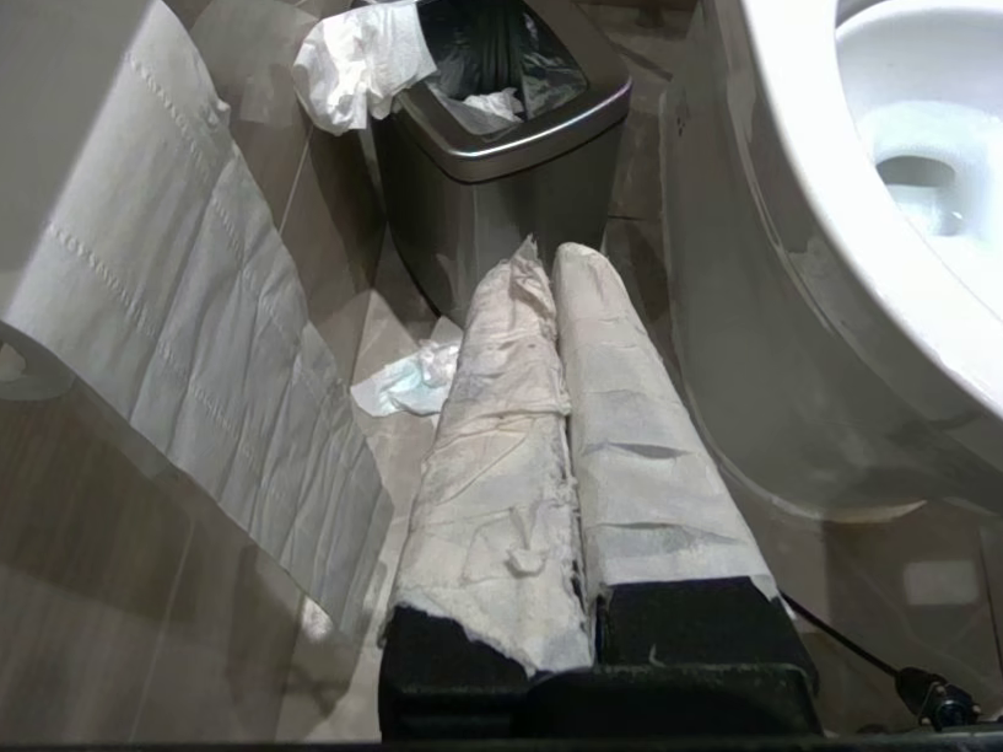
### need width of the tissue located at (364, 59)
(A) 108 millimeters
(B) 53 millimeters
(C) 38 millimeters
(D) 76 millimeters
A

### checking depth order, the toilet roll located at (42, 203) or the tissue located at (364, 59) nearer the camera?
(A) the tissue
(B) the toilet roll
B

### If you stretched a string from the toilet roll located at (42, 203) straight to the tissue located at (364, 59), how long would it be?
(A) 2189 millimeters
(B) 1047 millimeters
(C) 501 millimeters
C

